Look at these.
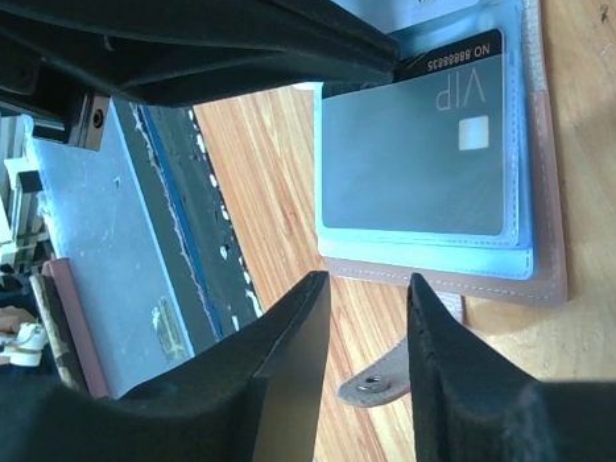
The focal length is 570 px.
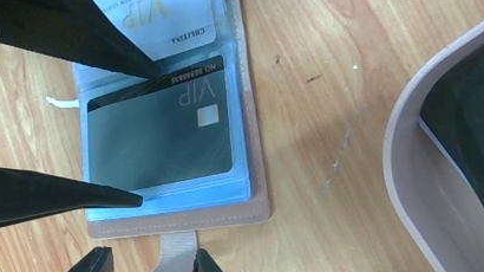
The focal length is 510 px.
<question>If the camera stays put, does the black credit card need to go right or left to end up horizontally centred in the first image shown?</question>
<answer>left</answer>
